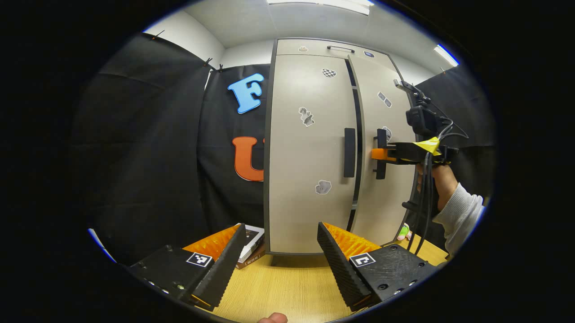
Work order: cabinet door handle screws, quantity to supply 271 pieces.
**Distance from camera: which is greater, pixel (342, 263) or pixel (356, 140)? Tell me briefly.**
Probably pixel (356, 140).

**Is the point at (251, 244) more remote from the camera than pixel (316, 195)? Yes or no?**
Yes.

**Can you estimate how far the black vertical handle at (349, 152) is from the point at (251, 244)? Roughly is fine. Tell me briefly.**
approx 0.49 m

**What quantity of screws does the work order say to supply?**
The work order says to supply 271 pieces.

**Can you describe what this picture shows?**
A fisheye view past your two gripper jaws shows a pale cabinet with dark handles on a wooden surface, with large colorful letters on a black curtain to the left and a person's hand holding another gripper device at the right.

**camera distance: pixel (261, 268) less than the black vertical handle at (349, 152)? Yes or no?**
No.

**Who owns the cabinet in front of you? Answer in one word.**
Unknown

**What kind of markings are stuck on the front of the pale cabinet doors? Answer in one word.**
Stickers

